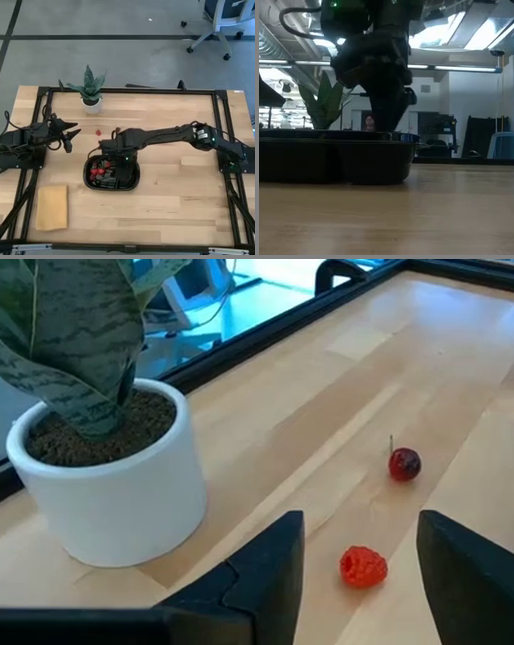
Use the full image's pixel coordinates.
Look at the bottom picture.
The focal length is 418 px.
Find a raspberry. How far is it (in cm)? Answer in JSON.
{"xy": [362, 567], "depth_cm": 23.0}
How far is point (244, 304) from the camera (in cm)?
257.0
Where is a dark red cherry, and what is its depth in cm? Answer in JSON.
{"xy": [403, 463], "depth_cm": 29.8}
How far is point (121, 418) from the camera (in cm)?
22.8
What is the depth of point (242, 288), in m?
2.768
